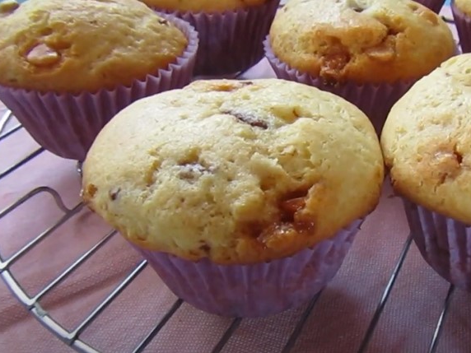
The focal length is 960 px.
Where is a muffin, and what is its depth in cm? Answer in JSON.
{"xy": [238, 190], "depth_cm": 23.0}
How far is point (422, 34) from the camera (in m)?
0.31
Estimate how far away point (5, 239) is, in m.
0.30
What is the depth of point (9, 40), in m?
0.29
